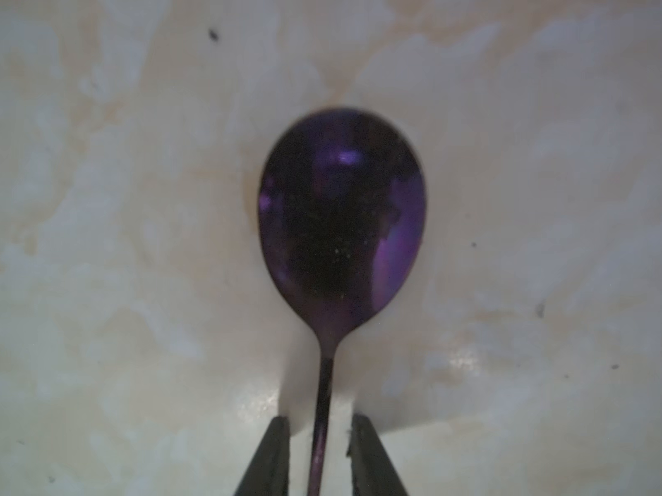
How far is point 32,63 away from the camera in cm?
7.0

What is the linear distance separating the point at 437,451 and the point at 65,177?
0.138 metres

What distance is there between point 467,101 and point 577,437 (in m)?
0.103

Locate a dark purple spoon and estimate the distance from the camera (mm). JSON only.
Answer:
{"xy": [340, 223], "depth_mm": 72}

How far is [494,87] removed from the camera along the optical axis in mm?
67

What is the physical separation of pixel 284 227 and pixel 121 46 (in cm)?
5.7

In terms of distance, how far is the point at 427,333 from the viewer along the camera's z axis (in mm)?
82

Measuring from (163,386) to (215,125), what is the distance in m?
0.081

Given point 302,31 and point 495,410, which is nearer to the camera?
point 302,31

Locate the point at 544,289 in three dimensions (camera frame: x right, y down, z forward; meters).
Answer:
(0.059, 0.011, 0.078)

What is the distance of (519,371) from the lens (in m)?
0.084

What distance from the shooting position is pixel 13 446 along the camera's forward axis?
104mm

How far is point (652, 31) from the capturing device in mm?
63

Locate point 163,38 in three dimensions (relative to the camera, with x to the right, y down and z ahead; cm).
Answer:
(-4.1, -4.7, 6.7)

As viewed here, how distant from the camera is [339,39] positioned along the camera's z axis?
66 millimetres

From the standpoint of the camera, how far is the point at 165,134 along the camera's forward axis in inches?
2.87

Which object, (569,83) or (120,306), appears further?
(120,306)

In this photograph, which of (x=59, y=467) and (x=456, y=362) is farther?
(x=59, y=467)
